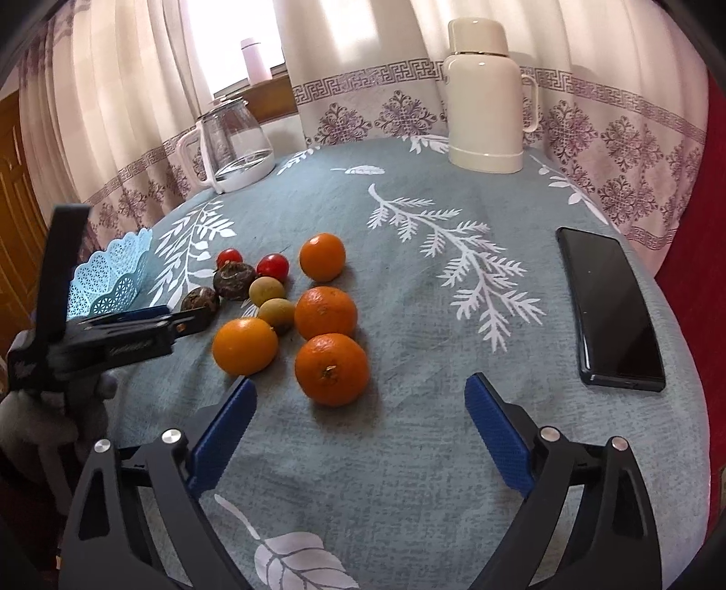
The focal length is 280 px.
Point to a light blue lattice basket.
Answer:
[111,281]

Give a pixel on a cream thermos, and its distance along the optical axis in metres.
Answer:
(485, 95), 0.275 metres

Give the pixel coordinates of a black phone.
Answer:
(610, 312)

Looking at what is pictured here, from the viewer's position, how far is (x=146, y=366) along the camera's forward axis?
19.1cm

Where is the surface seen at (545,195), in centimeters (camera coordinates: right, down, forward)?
(22.4, -12.6, 27.0)

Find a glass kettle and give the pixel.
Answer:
(235, 145)

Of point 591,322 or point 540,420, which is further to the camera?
point 591,322

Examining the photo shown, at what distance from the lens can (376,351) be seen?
0.555 feet

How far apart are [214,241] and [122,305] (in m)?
0.153

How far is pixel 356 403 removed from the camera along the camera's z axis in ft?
0.477

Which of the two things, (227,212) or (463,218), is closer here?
(463,218)

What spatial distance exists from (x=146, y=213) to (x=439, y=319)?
104.8 centimetres

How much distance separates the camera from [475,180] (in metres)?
0.323

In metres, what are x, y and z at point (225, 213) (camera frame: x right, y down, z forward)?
(-0.219, -0.137, 0.398)

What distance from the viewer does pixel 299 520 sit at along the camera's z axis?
0.327 ft

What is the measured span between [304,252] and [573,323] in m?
0.210

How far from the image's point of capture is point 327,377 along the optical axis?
131mm

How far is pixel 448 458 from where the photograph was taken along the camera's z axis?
0.113 meters

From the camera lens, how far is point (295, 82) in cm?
48.1

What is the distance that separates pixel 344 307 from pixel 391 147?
43.2cm

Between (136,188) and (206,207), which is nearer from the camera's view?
(206,207)
